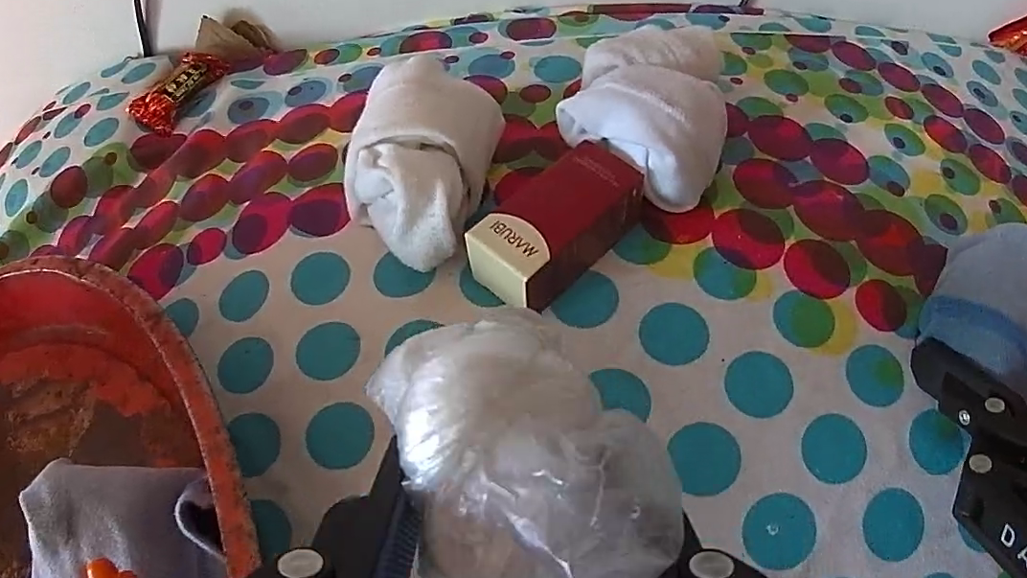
1. width of the maroon box? Tell me briefly.
3.5 cm, roughly.
2. Longest visible extent of the maroon box? Tell me briefly.
It measures roughly 6.5 cm.
3. Find the distance between the red tray located at (64, 342) and the grey sock located at (111, 519). Tell me briefly.
Somewhere around 12.5 cm.
4. Who is nearer to the camera, the red tray or the grey sock? Tell me briefly.
The grey sock is closest.
